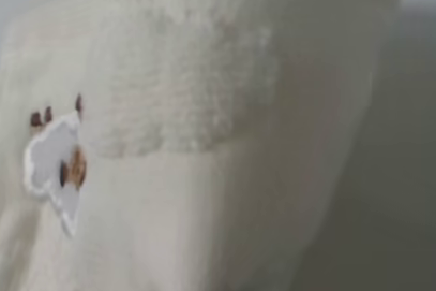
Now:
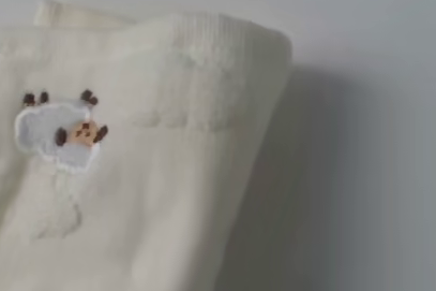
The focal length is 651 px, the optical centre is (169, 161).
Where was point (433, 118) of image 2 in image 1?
out of view
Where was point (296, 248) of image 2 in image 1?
out of view
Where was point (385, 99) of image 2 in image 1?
out of view
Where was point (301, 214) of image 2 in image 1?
out of view
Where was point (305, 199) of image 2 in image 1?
out of view
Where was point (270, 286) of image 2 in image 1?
out of view
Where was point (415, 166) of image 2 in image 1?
out of view
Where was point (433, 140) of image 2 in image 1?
out of view
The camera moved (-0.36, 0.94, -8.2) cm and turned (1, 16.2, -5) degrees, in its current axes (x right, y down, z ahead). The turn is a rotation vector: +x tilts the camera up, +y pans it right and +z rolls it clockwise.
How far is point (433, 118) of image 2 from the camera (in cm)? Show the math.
In image 1: out of view, so can't triangulate
Estimated depth ≈ 26.6 cm
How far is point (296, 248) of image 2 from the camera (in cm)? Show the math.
In image 1: out of view, so can't triangulate
Estimated depth ≈ 26.1 cm
